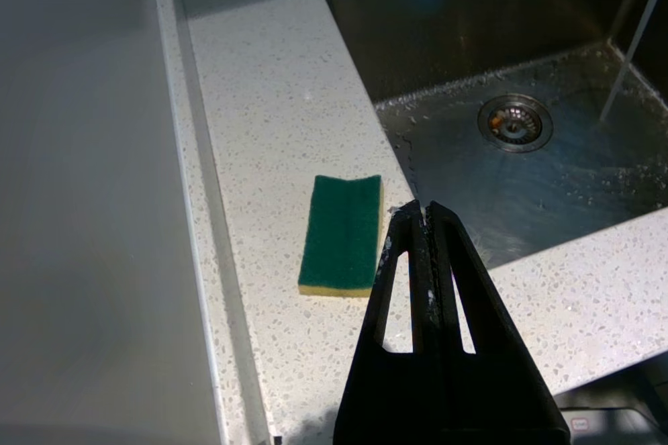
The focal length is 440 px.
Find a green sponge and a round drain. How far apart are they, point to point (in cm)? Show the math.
Green sponge: at (343, 232), depth ≈ 32.4 cm
Round drain: at (516, 126), depth ≈ 69.9 cm
Gap across the image ≈ 29.7 cm
Depth gap = 69.9 - 32.4 = 37.5 cm
Distance = √(gap across the image² + depth gap²) = √(29.7² + 37.5²) = 47.8 cm
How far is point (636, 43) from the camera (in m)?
0.680
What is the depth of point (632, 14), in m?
0.692
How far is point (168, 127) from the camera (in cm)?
33.6
